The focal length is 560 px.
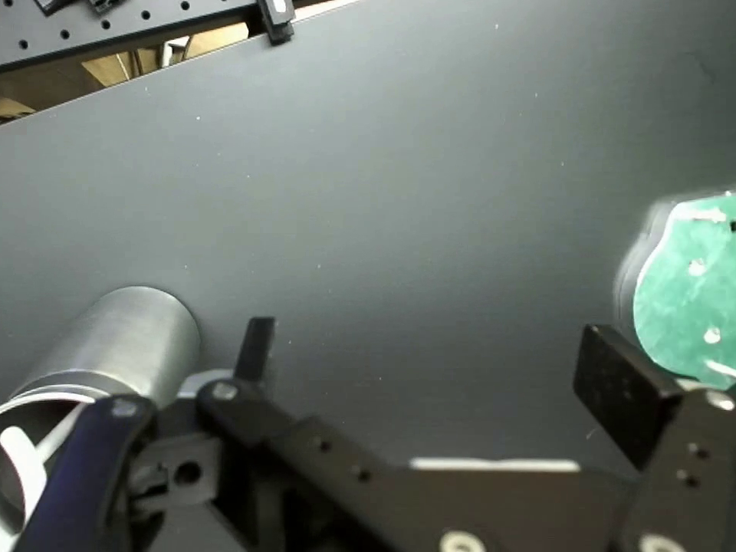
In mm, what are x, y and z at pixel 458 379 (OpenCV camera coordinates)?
(81, 94, 518)

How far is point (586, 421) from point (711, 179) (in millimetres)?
253

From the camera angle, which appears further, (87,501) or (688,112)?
(688,112)

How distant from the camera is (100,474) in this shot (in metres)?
0.086

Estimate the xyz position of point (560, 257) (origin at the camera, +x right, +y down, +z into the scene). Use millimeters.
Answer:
(172, -16, 524)

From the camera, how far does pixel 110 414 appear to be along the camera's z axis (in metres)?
0.101

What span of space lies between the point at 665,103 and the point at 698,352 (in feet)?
0.752

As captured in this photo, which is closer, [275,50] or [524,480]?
[524,480]

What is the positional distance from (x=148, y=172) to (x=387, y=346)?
0.807ft

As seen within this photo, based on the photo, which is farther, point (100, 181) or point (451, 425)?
point (451, 425)

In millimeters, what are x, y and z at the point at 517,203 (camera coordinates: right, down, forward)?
(130, -64, 506)

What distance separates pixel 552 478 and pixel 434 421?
43.3 cm

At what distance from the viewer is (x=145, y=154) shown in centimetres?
42.5

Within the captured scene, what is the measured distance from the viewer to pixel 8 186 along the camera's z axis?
40.5 centimetres

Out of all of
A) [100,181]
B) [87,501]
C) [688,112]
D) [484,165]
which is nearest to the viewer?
[87,501]

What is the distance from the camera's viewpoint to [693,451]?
96mm

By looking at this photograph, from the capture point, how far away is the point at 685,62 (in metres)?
0.525

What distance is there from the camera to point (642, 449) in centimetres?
13.4

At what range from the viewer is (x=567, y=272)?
0.528 m

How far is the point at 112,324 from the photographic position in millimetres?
330

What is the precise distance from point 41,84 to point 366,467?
530 millimetres

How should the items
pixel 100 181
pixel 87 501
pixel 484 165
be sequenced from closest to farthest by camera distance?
pixel 87 501 < pixel 100 181 < pixel 484 165

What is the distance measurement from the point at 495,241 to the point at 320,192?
0.531 ft
